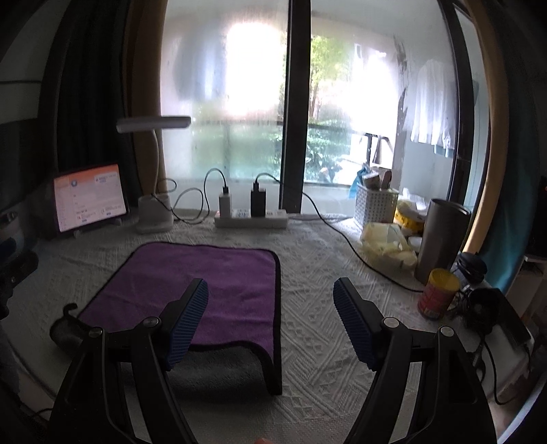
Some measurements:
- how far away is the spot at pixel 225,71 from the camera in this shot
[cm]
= 56.4
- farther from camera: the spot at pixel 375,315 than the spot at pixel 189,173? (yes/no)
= No.
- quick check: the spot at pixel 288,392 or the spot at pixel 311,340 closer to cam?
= spot at pixel 288,392
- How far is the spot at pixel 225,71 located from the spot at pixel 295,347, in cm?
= 76.8
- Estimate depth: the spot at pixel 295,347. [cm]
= 21.9
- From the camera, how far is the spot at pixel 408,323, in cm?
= 23.3
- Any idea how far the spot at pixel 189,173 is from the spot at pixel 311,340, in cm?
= 66.1
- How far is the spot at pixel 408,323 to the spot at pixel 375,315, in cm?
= 24.5
